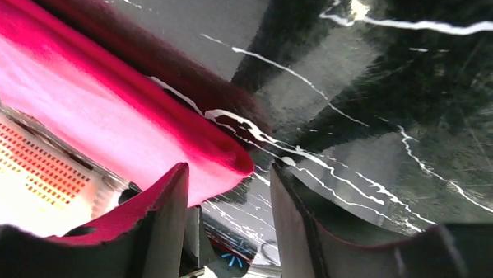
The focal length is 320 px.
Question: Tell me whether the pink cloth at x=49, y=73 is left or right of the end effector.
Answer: Confirmed: left.

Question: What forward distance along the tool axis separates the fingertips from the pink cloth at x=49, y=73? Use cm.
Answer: About 3.7 centimeters.

